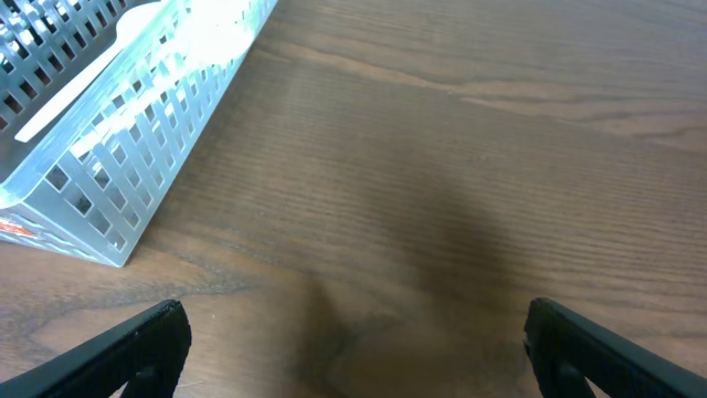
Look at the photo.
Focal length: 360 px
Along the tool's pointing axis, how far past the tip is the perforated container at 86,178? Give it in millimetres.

64 millimetres

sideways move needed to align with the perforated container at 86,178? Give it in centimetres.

10.9 centimetres to the left

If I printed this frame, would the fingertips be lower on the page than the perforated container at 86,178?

yes

